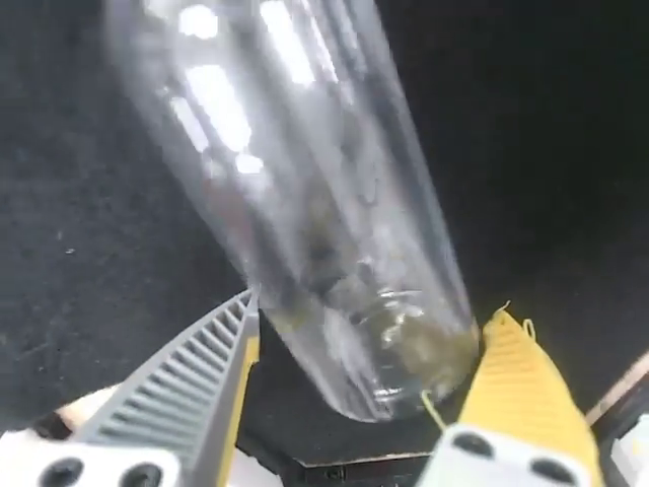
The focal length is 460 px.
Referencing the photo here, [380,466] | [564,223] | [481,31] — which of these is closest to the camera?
[481,31]

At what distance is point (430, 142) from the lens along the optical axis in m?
0.121

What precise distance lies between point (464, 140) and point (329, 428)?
0.110 metres

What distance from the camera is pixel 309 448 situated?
172mm

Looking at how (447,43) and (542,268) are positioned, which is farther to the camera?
(542,268)

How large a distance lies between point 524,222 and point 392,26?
0.066m

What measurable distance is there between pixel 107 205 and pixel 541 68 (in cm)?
11.7

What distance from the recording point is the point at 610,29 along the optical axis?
0.110 m

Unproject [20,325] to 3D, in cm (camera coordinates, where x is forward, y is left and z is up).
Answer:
(14.3, 9.0, -2.7)

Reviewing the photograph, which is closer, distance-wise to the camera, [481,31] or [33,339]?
[481,31]

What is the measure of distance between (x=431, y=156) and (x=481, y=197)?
1.9cm

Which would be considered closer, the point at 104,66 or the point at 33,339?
the point at 104,66

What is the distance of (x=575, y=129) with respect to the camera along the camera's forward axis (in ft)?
0.394

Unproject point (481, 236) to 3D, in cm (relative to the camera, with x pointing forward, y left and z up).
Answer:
(13.4, -4.9, 0.0)

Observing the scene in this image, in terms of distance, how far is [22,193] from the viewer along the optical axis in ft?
0.409

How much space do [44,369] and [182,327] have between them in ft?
0.163

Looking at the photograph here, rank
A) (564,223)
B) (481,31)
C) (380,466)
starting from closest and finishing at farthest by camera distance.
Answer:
(481,31)
(564,223)
(380,466)

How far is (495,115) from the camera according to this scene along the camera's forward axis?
0.388 ft

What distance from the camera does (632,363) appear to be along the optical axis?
0.505 feet

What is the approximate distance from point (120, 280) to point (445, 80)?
10.6cm

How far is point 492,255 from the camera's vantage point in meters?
0.137

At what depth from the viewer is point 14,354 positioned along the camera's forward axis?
0.148 metres

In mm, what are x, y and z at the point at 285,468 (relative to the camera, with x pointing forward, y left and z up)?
(177, 10, -88)
